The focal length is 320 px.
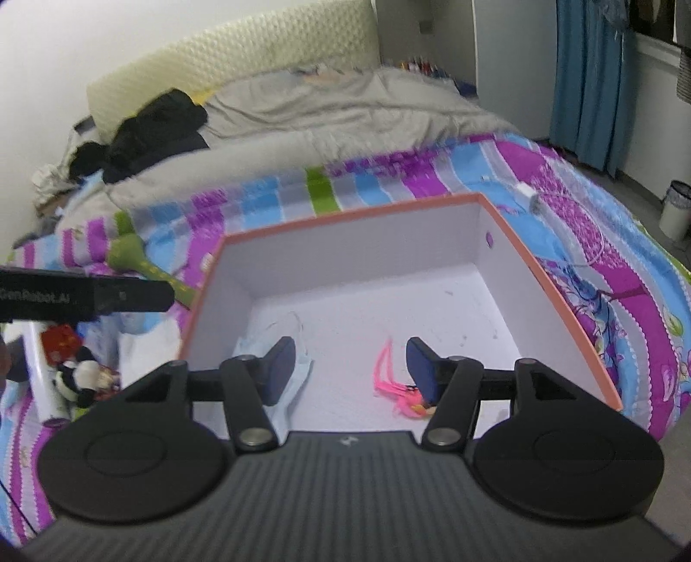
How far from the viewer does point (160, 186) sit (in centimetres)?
65.0

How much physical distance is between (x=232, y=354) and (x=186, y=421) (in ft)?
1.05

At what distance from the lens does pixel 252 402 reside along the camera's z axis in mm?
76

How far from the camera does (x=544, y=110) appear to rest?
171.8 centimetres

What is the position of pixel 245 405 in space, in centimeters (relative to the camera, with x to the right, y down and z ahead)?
(-2.7, 3.5, 7.4)

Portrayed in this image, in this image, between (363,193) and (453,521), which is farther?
(363,193)

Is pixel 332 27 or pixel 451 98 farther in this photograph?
pixel 332 27

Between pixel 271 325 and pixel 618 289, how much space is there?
1.586 ft

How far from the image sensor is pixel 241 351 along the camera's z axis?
1.256 ft

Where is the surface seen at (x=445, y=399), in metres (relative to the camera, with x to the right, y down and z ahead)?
(0.026, 0.034, 0.078)

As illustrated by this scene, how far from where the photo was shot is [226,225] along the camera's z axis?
610 mm

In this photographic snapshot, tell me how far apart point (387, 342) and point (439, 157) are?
1.481ft

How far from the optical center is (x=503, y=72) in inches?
58.71

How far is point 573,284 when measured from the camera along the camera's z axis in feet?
1.19

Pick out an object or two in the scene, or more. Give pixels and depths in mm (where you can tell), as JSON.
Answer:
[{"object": "white tube", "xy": [41, 376]}, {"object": "pale blue face mask", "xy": [294, 385]}, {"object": "pink-haired doll", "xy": [404, 396], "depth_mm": 299}, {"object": "panda plush", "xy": [80, 381]}, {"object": "bin", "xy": [676, 210]}]

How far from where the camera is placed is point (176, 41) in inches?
51.47

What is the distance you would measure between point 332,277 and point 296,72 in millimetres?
1028

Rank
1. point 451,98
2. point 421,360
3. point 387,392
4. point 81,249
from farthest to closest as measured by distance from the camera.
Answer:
point 451,98 > point 81,249 > point 387,392 > point 421,360
